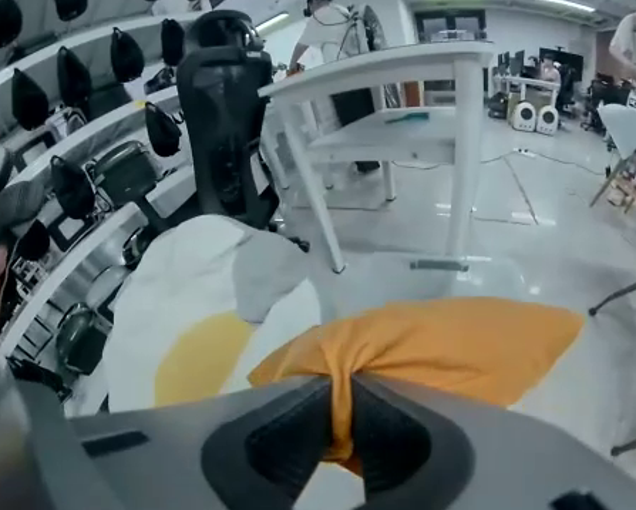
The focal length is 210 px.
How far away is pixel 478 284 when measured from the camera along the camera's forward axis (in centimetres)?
50.1

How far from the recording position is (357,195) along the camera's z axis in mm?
1548

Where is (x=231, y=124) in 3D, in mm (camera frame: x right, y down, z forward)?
(-316, -462, 692)

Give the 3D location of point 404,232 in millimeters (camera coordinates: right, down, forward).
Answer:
(468, -124, 1102)

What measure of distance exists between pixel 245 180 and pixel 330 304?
608mm

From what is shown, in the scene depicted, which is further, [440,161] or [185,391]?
[185,391]

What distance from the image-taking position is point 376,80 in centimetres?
38.9

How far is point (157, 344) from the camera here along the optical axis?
0.70 m

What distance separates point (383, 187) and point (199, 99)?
133.9 centimetres

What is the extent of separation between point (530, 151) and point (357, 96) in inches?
74.84

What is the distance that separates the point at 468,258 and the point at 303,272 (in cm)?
49.0

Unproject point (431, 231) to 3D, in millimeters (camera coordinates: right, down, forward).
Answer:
(604, -132, 1047)

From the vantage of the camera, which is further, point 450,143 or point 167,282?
point 167,282

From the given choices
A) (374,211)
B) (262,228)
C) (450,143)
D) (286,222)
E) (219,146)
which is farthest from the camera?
(286,222)

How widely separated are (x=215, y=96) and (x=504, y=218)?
144.7 cm

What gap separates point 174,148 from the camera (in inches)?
36.09

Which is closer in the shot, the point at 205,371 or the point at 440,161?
the point at 440,161

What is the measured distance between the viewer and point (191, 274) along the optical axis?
2.459ft

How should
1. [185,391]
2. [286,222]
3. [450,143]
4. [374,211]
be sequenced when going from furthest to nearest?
1. [286,222]
2. [374,211]
3. [185,391]
4. [450,143]

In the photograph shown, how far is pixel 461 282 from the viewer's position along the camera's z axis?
1.746ft

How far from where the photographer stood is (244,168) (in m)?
0.78

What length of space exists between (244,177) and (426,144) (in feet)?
2.11

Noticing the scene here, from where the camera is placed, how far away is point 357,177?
70.97 inches
